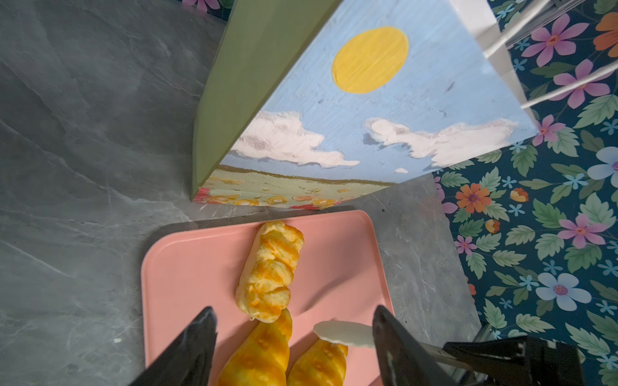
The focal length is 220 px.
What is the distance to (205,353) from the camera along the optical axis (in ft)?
0.266

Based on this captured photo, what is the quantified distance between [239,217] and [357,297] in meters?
0.245

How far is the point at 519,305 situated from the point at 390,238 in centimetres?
48.8

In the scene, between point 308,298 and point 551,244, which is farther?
point 551,244

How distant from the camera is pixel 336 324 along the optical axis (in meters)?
0.293

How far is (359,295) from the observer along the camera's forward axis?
37.9 cm

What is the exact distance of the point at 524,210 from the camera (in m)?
0.590

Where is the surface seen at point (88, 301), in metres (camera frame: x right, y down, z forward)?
(-0.187, 0.089, 0.192)

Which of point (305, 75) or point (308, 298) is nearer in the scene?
point (305, 75)

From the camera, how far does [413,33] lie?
77mm

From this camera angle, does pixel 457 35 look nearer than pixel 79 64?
Yes

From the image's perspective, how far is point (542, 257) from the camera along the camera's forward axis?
0.570m

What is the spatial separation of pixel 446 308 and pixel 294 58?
681 millimetres

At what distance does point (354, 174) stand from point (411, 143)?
0.063 metres

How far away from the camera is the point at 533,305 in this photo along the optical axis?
587 millimetres

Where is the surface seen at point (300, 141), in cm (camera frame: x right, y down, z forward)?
(0.3, -3.3, 14.2)

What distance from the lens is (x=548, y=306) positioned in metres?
0.565

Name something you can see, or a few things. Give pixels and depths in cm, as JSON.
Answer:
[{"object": "bag", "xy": [368, 116], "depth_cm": 12.0}]
